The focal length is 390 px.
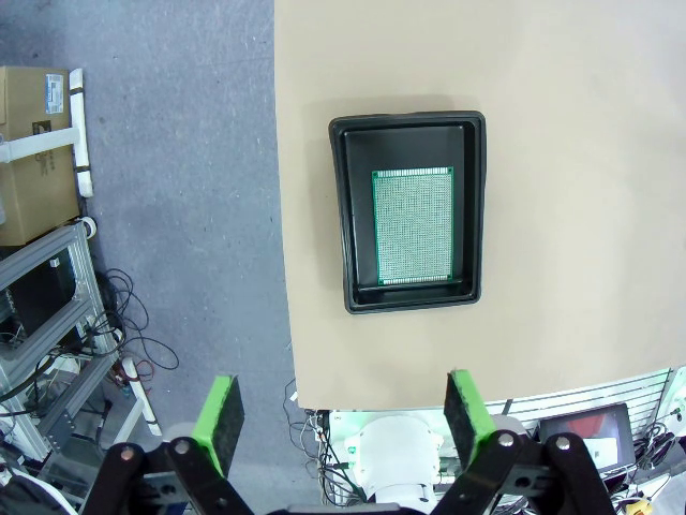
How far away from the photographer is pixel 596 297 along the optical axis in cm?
41.4

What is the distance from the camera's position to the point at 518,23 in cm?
29.8

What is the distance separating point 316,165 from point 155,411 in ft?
5.986

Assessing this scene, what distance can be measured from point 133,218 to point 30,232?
408 mm

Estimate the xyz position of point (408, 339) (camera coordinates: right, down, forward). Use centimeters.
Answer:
(7.6, 9.0, 43.6)

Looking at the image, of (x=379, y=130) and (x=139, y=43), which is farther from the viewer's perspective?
(x=139, y=43)

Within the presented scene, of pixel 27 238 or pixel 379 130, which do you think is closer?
pixel 379 130

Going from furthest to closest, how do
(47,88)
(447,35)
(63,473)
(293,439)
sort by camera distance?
(63,473)
(293,439)
(47,88)
(447,35)

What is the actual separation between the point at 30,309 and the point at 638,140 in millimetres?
1791

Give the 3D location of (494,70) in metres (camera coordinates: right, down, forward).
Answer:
(0.145, -0.183, 0.319)

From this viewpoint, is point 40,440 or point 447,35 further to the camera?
point 40,440

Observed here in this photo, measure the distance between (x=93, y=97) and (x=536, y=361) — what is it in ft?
4.982

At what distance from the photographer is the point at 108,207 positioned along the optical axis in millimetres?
1278

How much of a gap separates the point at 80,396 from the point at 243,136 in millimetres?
1101

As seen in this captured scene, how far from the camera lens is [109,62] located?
106.0 centimetres

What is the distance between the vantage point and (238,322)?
1.445 meters

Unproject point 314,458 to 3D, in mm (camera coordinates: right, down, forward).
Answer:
(-142, 984, 1760)

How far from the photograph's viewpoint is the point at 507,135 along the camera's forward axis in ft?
1.129

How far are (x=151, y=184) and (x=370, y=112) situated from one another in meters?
1.148

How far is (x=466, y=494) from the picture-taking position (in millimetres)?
77

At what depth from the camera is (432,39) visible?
12.21 inches

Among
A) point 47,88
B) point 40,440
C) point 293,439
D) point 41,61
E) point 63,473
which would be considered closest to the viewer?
point 40,440

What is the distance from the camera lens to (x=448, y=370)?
17.84 inches
